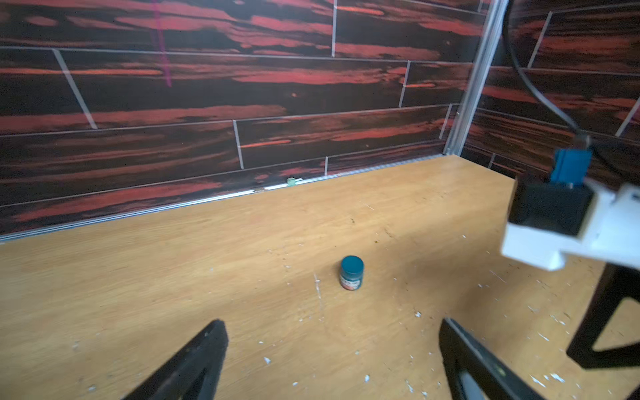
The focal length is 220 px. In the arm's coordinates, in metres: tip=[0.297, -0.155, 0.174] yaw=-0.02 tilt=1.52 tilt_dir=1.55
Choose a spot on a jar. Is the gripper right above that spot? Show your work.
Jar: pixel (351, 273)
Spot straight below the gripper: below the image
Error right in the image ≈ 0.037 m
Error up in the image ≈ 0.157 m
Image right, in the arm's axes = (cos(yaw), sin(yaw)) = (cos(-0.02), sin(-0.02)) = (1.000, -0.020)
Image up, in the arm's axes = (-sin(yaw), cos(yaw)) = (0.020, 1.000)
Move = error right · image right + error up · image up = 0.037 · (1.000, -0.020) + 0.157 · (0.020, 1.000) = (0.040, 0.156) m
New position = tip + move = (0.297, -0.155) + (0.040, 0.156) = (0.337, 0.001) m
Distance to move = √(0.040² + 0.156²) = 0.161 m
Lined up (within 0.02 m)? 0.161 ≥ 0.02, so no
